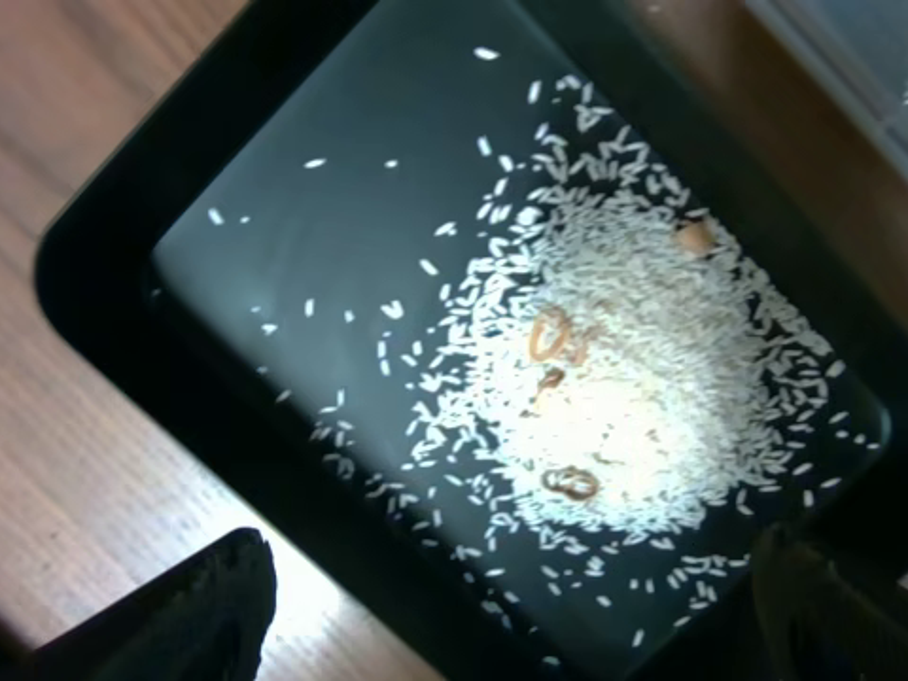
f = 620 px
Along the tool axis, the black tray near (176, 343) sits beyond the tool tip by 12.9 centimetres.
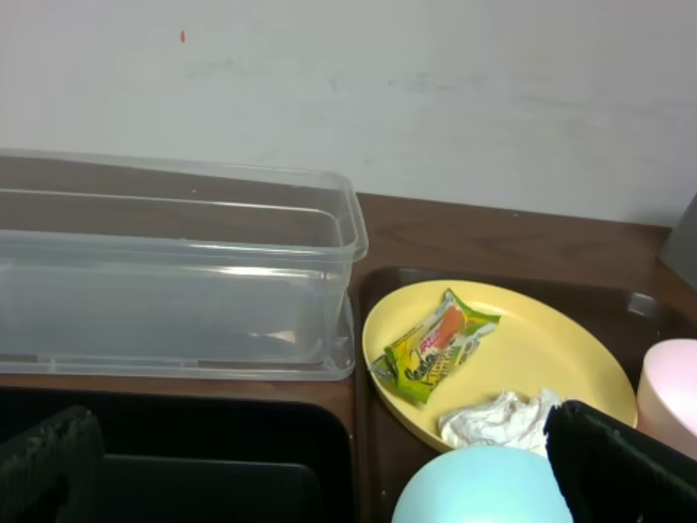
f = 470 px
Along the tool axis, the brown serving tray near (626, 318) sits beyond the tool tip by 28.9 centimetres.
